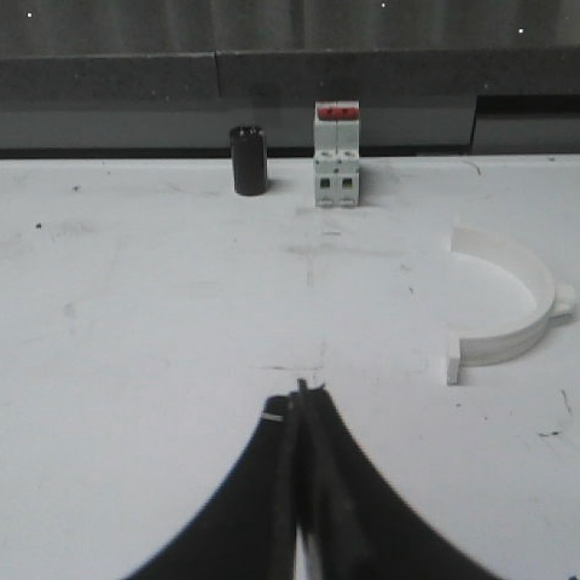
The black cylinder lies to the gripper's left.
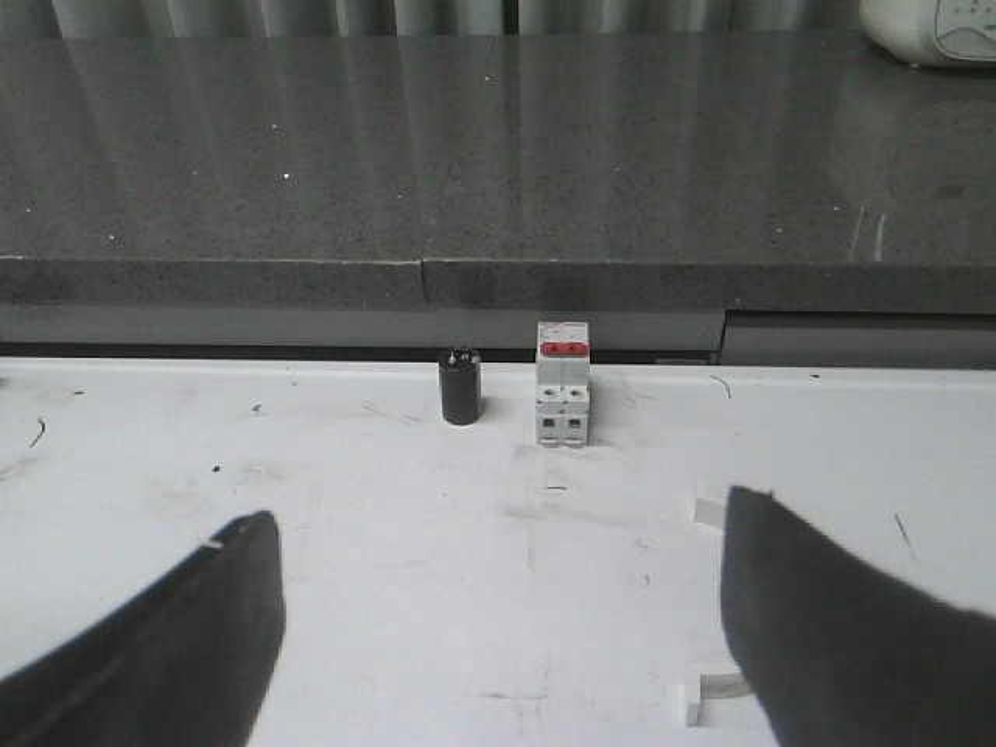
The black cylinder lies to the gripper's left.
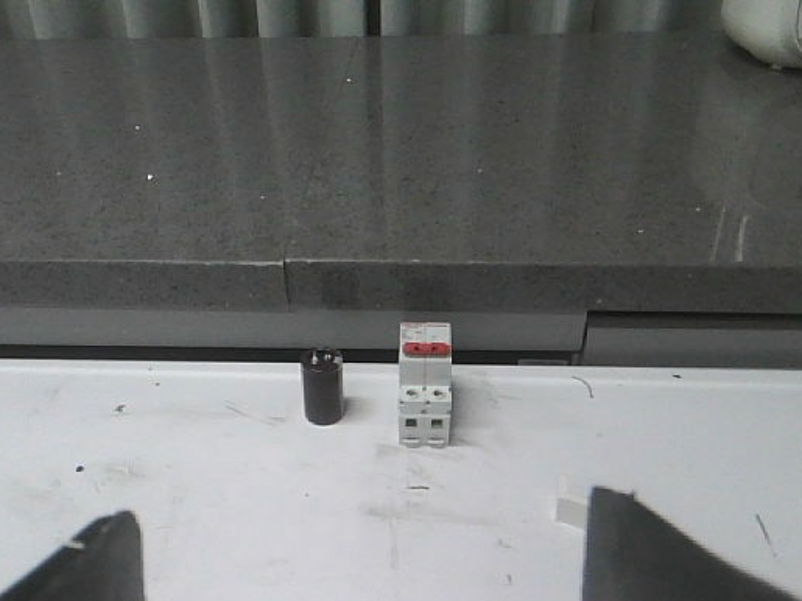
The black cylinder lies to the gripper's left.
